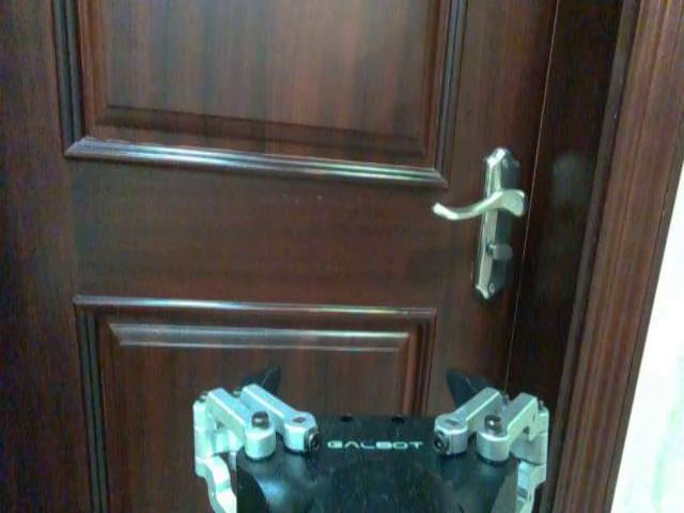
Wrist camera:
point (197, 149) distance from lens - 16.4 in
range to point (47, 120) - 15.5 in
point (469, 47) depth estimate - 17.2 in
point (220, 129) range from camera - 16.4 in
farthest of point (136, 223) and point (435, 331) - point (435, 331)
depth of point (202, 149) - 16.5 in
point (220, 129) / point (47, 120) distance - 7.4 in
